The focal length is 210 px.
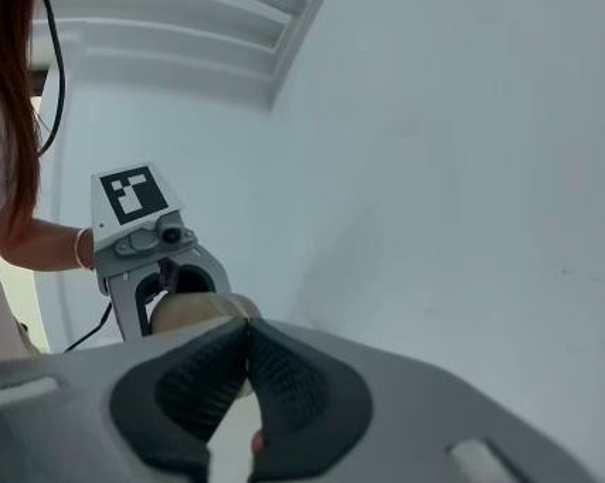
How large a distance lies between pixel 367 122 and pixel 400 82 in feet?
0.428

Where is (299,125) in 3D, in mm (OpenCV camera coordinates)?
(4, -442, 756)

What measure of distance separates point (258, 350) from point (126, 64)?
1.168 meters

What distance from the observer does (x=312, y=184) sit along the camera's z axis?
0.715 meters

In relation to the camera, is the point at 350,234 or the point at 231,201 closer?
the point at 350,234

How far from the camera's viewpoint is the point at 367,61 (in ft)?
1.605

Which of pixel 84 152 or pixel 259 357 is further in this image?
pixel 84 152

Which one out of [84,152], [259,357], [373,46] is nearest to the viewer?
[259,357]

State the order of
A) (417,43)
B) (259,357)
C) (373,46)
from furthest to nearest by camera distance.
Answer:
1. (373,46)
2. (417,43)
3. (259,357)

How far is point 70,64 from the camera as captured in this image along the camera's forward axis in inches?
14.72

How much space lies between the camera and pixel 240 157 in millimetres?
920

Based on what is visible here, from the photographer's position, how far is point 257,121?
0.924 m

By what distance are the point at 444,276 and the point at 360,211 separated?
0.252m

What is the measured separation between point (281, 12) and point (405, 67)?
2.579ft

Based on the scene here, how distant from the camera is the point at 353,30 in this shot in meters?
0.499

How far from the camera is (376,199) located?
52.8cm

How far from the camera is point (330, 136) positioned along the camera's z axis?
0.637 m

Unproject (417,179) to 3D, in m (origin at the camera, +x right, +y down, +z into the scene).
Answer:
(0.251, -0.126, 0.443)

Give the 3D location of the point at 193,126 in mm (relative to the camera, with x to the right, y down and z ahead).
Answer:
(-466, -507, 774)

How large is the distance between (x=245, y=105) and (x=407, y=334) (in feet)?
3.514

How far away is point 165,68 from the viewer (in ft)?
2.080

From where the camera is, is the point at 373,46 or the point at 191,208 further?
the point at 191,208

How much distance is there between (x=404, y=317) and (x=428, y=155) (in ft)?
1.133
